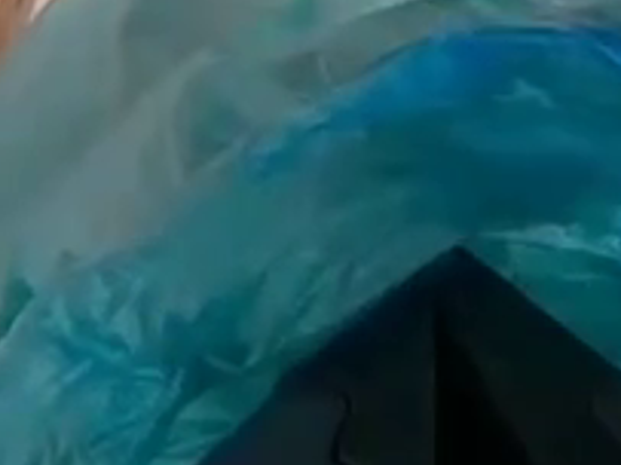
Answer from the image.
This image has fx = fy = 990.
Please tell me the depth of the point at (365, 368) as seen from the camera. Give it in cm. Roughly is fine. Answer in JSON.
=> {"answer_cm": 8}
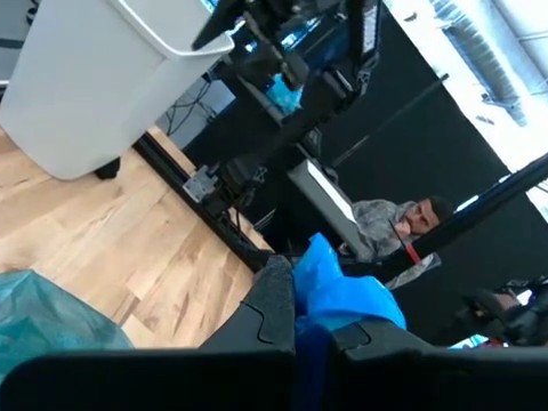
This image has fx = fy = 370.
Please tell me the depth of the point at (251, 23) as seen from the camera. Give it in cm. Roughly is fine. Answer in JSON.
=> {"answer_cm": 46}
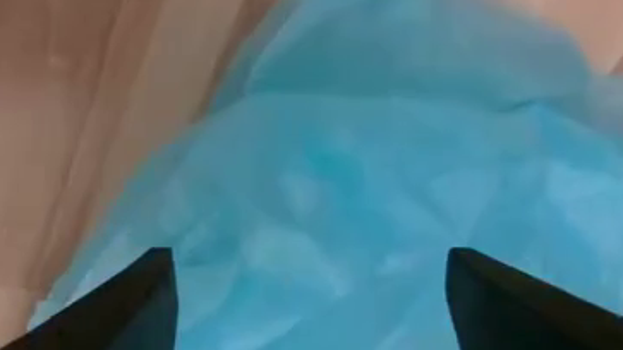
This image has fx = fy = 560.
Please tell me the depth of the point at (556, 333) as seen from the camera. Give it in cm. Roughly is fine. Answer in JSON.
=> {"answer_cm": 7}
